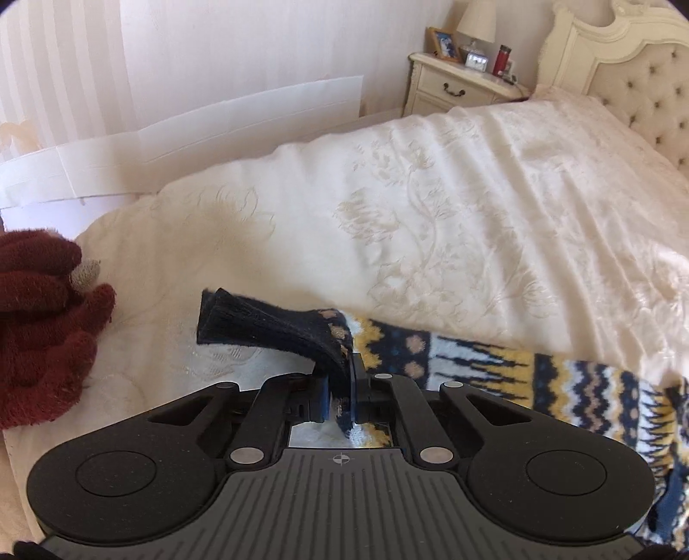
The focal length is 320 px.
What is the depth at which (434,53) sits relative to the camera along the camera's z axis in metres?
1.27

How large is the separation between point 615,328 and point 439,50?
155.2cm

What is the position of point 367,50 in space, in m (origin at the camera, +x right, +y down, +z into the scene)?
(0.113, -0.989, 1.070)

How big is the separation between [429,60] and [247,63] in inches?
36.27

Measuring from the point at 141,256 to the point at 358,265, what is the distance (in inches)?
6.41

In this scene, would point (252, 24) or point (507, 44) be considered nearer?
point (252, 24)

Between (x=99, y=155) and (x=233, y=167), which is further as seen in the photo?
(x=99, y=155)

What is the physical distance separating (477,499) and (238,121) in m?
1.13

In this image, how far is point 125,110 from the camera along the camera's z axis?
625 millimetres

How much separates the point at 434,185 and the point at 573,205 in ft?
0.92

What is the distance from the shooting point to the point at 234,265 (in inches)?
8.44

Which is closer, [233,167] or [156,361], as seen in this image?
[156,361]

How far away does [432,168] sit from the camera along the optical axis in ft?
1.08

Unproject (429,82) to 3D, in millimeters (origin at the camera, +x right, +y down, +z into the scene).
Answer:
(440, -1007, 1309)

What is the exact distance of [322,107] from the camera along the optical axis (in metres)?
1.16

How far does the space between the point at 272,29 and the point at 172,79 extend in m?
0.35

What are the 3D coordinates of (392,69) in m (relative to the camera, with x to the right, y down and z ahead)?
(0.249, -1.035, 1.256)

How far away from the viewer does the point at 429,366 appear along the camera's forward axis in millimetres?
204

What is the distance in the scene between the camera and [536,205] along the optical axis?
367 mm

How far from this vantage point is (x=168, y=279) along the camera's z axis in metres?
0.19

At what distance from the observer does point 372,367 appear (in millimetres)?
195

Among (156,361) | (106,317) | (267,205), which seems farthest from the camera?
(267,205)

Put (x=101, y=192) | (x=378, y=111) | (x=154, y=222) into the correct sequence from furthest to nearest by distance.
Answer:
(x=378, y=111)
(x=101, y=192)
(x=154, y=222)
